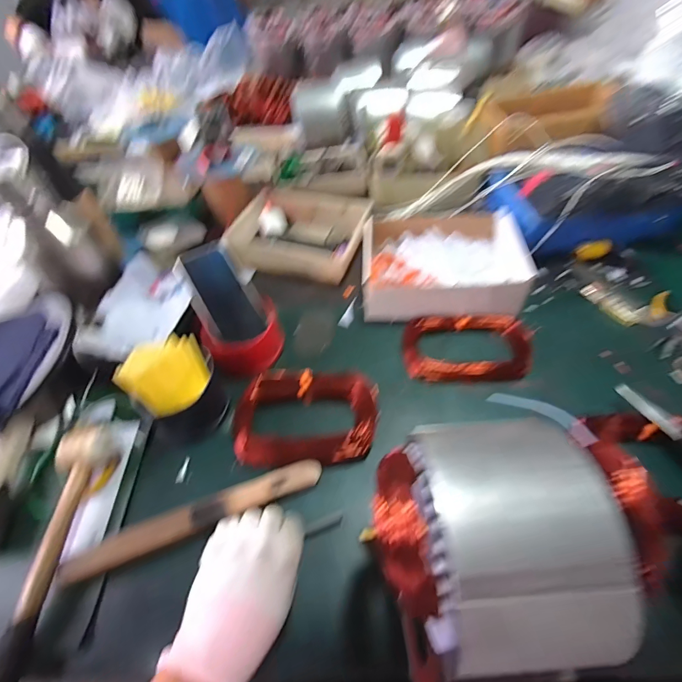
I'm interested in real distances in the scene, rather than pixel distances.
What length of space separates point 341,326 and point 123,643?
1.478ft

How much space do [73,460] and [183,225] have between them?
0.484 meters

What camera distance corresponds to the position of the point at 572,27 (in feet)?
3.927

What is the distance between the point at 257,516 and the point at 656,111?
83.1cm

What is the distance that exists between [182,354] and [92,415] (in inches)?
6.16

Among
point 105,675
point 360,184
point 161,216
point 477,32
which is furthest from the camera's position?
point 477,32

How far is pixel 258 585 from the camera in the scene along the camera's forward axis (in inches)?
11.90

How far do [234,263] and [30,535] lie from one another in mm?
483

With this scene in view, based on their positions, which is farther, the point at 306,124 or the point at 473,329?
the point at 306,124

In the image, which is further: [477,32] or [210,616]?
[477,32]

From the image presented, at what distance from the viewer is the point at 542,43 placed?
1.150 m

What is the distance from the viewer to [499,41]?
1.146 m

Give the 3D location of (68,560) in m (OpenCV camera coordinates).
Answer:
(-0.290, 0.232, 0.383)

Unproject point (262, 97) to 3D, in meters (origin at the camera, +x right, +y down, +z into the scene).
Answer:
(-0.238, -0.740, 1.085)

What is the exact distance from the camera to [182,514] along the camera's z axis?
407 mm

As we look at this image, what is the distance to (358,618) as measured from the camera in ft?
1.140

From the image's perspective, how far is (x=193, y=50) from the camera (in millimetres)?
1269

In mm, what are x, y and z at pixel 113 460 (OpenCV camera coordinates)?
(-286, 150, 454)

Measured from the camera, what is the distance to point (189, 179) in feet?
2.510

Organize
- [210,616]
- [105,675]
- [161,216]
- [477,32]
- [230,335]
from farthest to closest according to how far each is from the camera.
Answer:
[477,32] > [161,216] > [230,335] > [105,675] > [210,616]

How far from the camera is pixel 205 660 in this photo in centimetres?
26.9

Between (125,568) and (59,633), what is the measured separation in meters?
0.069

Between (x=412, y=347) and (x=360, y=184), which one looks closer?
(x=412, y=347)
